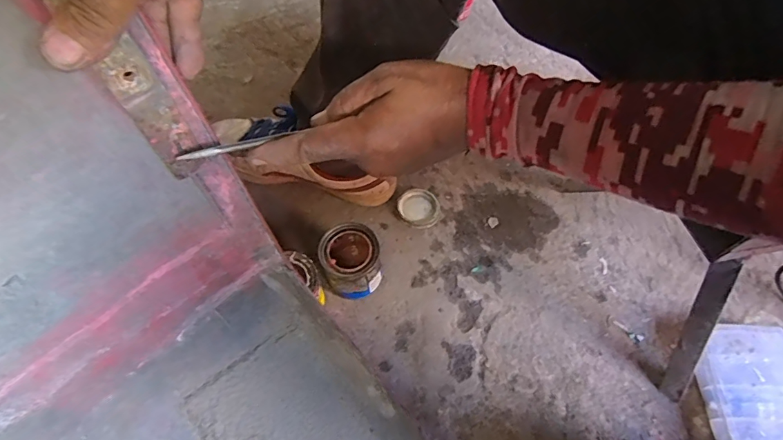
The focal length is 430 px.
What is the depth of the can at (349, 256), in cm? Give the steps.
Opposite edges: (350, 223), (350, 299)
True size ≈ 9.6 cm
Apparent size = 299 − 223 = 76 px
Depth = focal length × true size / apparent size = 430 × 9.6 / 76 = 54.3 cm
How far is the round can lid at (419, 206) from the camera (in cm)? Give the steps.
Opposite edges: (396, 208), (440, 208)
True size ≈ 6.4 cm
Apparent size = 440 − 396 = 44 px
Depth = focal length × true size / apparent size = 430 × 6.4 / 44 = 62.5 cm
